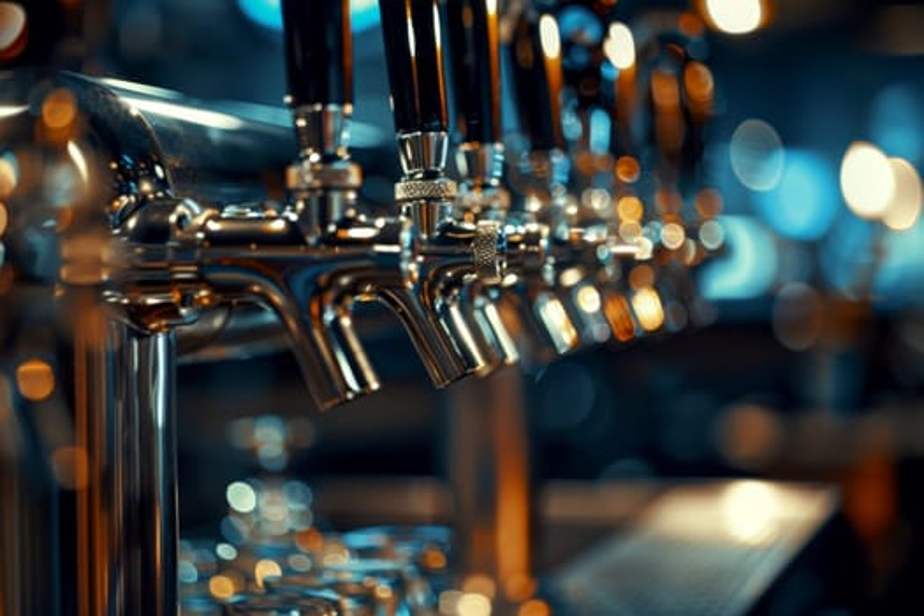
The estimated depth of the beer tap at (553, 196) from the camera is 129.2 cm.
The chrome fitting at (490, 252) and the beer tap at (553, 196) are 28.2 cm apart.
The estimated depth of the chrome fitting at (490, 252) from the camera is 101.6 cm.
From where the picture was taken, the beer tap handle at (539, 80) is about 134.6 cm away.
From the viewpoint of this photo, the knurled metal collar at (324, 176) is 101.5 cm away.
